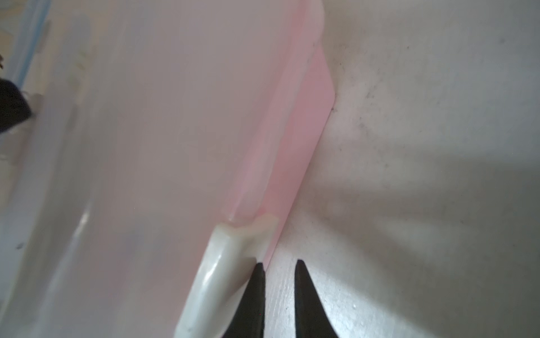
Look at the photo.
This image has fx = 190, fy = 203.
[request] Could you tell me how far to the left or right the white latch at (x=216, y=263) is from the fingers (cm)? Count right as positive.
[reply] -2.1
